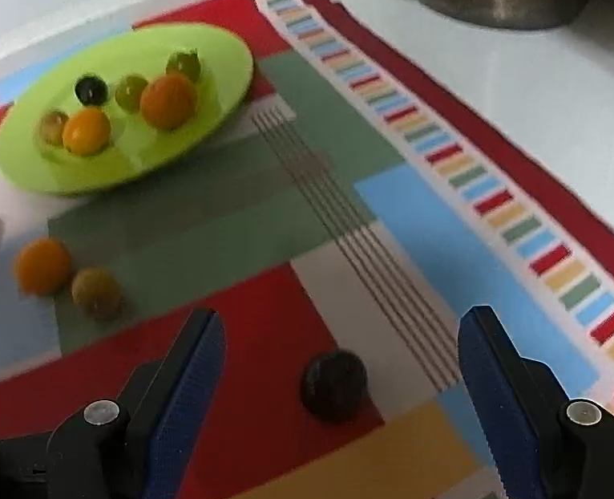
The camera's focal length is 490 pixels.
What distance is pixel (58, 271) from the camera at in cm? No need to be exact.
Roughly 25 cm.
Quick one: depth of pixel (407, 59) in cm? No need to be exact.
Roughly 37 cm.
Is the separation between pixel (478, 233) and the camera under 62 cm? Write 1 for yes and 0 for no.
1
